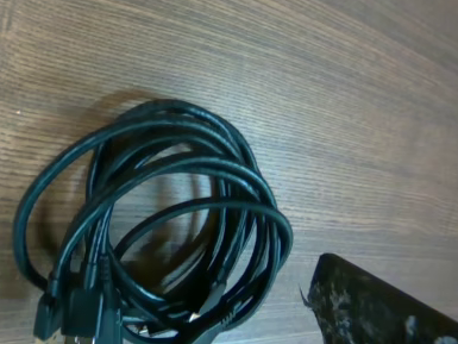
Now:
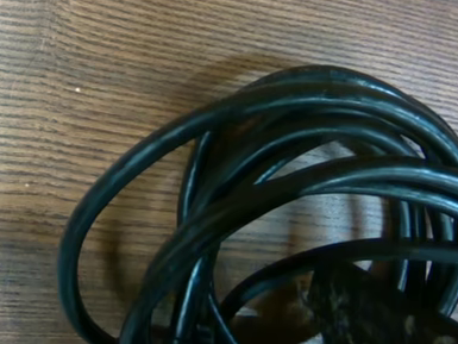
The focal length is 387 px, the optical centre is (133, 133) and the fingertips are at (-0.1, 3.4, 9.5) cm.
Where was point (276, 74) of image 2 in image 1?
[145, 104]
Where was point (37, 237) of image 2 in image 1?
out of view
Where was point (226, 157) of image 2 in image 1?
[115, 155]
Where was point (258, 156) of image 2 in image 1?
[134, 154]
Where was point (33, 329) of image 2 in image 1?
out of view
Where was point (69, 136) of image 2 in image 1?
[12, 143]
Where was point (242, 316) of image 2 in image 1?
[125, 261]
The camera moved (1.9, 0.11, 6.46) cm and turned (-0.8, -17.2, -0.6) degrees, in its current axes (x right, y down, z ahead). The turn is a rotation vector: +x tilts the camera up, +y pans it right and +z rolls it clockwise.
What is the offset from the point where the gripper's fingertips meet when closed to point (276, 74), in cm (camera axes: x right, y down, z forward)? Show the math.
Same point in image 1: (145, 104)
Lens distortion: small
With the camera's turn undone = (145, 104) rotated by (0.8, 17.2, 0.6) degrees = (267, 97)
Disparity in y = 97 − 74 = 23 px
Pixels from centre = 97 − 133 = -36 px
Depth = (focal length × move down − pixels from centre × move ahead) / disparity = (387 × 0.11 − (-36) × 6.46) / 23 = (42.57 − (-232.56)) / 23 = 275.13 / 23 = 12.0 cm
Right of the camera = (x − centre x) × depth / focal length = (276 − 133) × 12.0 / 387 = 4.4 cm
Down from the camera = (y − centre y) × depth / focal length = (74 − 133) × 12.0 / 387 = -1.8 cm
From the fingertips = (right, down, depth) − fingertips = (4.4, -1.8, 12.0) − (-0.1, 3.4, 9.5) = (4.5, -5.2, 2.5) cm
Between the fingers? no
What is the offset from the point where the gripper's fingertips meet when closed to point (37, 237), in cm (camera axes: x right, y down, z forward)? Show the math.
Same point in image 1: out of view, so can't triangulate
Estimated depth ≈ 12.2 cm
Right of the camera = (x − centre x) × depth / focal length = (37 − 133) × 12.2 / 387 = -3.0 cm
Down from the camera = (y − centre y) × depth / focal length = (237 − 133) × 12.2 / 387 = 3.3 cm
From the fingertips = (right, down, depth) − fingertips = (-3.0, 3.3, 12.2) − (-0.1, 3.4, 9.5) = (-2.9, -0.1, 2.7) cm
Between the fingers? no
